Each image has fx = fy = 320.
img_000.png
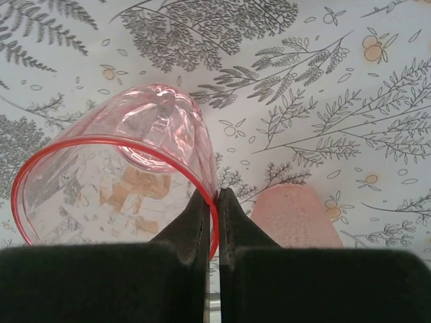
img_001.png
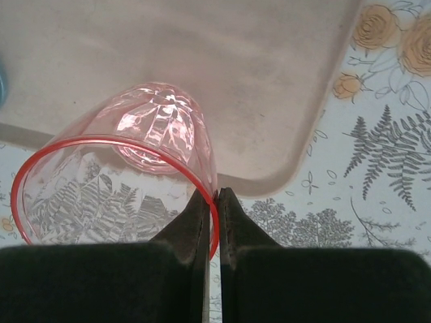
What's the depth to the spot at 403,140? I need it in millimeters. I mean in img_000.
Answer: Looks like 224 millimeters.
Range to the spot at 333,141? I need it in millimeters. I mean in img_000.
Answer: Its depth is about 231 millimeters.
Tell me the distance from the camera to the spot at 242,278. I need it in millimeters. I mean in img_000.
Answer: It's 37 millimeters away.
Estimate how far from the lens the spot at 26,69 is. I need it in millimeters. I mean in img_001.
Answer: The spot at 26,69 sits about 221 millimeters away.
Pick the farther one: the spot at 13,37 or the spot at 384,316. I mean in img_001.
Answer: The spot at 13,37 is deeper.
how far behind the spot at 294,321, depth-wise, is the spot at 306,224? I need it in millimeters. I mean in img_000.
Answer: It's 171 millimeters farther away.
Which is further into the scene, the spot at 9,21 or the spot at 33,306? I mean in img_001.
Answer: I think the spot at 9,21.
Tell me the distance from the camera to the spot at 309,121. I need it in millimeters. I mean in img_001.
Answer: I'd estimate 226 millimeters.
